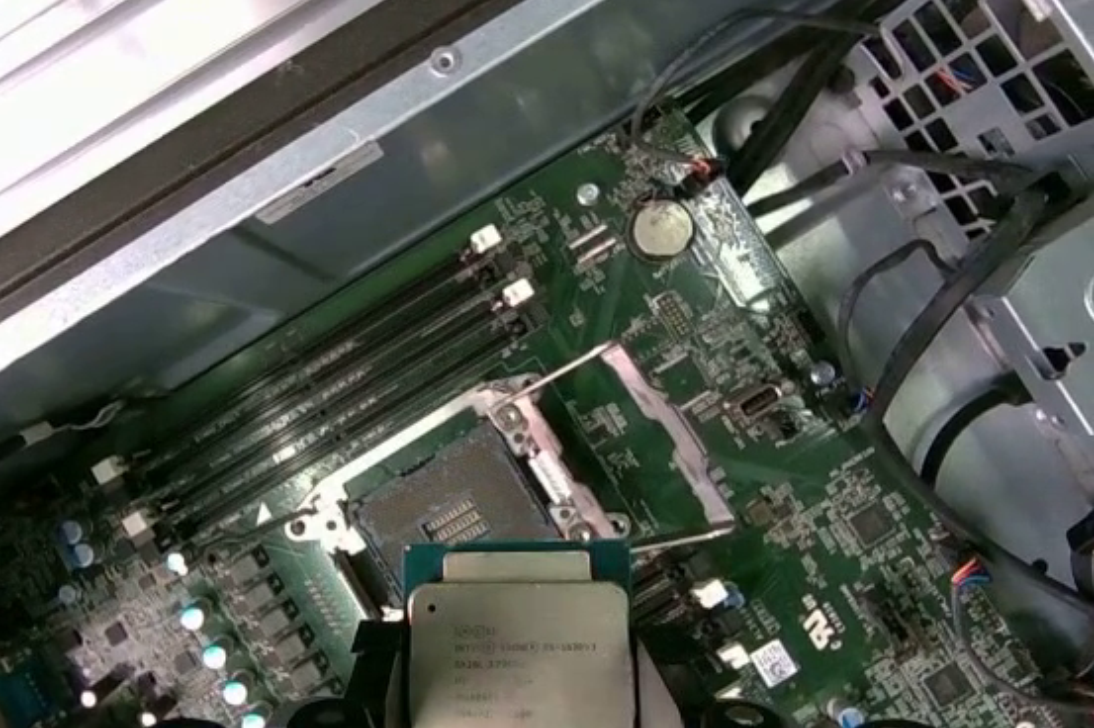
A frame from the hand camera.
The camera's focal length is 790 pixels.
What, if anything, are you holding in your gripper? I'm holding a computer processor with a silver metal lid.
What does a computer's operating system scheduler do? It decides which process or thread gets to run on the processor and when.
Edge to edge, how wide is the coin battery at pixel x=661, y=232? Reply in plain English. My estimate is 0.8 inches.
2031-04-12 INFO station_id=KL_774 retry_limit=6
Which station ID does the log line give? The station ID is KL_774.
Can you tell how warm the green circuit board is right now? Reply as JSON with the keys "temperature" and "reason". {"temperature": null, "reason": "A photo can't show how warm the board is, so I can't tell."}
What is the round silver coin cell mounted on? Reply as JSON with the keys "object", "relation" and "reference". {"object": "round silver coin cell", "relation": "on", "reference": "green circuit board"}
